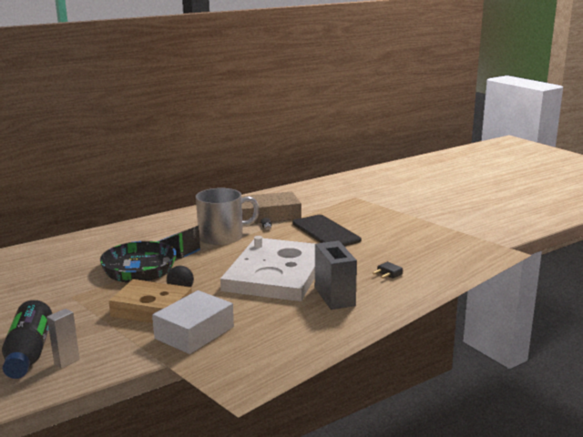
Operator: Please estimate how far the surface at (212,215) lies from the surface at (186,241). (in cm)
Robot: 7.0 cm
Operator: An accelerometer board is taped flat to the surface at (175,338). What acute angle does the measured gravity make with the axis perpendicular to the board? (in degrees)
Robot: 90°
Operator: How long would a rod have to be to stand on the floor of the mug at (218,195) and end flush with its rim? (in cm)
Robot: 7.7 cm
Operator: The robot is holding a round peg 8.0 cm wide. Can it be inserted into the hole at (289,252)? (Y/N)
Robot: N
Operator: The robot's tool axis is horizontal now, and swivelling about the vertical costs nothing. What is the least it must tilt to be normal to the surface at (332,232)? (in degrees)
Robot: 90°
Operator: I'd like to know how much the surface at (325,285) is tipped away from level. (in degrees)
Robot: 90°
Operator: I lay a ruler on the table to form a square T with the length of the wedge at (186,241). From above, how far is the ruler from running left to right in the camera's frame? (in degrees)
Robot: 53°
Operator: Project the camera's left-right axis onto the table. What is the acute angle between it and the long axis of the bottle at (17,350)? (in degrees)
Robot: 81°
